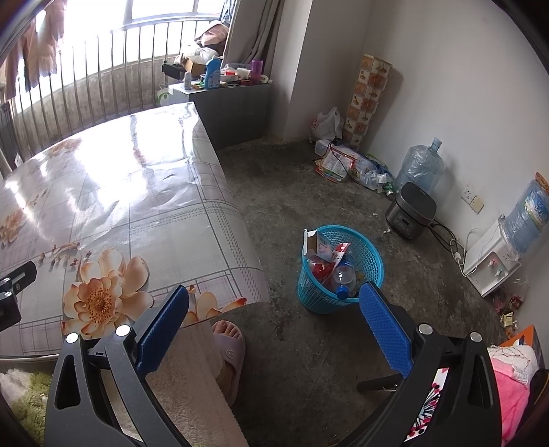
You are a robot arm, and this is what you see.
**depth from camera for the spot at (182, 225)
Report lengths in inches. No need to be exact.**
About 9 inches from the camera.

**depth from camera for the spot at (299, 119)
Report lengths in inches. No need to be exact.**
About 53 inches from the camera.

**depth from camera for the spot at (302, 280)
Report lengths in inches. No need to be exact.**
About 24 inches from the camera.

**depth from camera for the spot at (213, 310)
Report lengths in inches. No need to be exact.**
About 7 inches from the camera.

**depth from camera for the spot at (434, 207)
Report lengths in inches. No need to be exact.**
About 35 inches from the camera.

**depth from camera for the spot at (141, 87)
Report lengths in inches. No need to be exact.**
About 61 inches from the camera.

